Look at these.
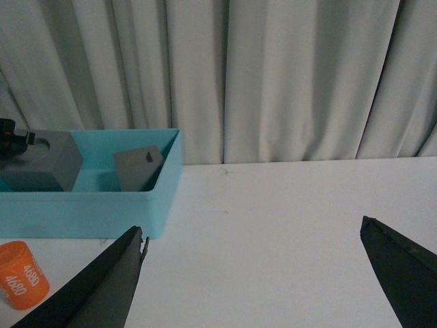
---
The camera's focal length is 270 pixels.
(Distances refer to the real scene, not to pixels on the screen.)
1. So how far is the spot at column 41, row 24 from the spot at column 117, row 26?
0.141 m
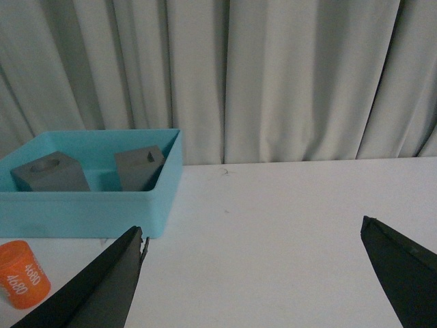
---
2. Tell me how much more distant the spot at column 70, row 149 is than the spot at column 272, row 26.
0.143 m
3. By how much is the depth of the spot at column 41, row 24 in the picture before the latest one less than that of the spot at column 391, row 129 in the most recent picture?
0.114 m
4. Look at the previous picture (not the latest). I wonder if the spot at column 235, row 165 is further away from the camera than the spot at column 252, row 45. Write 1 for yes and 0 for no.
1
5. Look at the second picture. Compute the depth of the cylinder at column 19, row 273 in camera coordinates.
0.326 m
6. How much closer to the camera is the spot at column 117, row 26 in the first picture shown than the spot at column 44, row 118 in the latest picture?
0.107 m
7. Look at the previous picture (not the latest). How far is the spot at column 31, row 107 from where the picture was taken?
0.571 m
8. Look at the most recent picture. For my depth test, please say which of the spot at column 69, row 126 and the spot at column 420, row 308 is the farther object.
The spot at column 69, row 126
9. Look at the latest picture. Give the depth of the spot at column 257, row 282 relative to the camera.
0.382 m
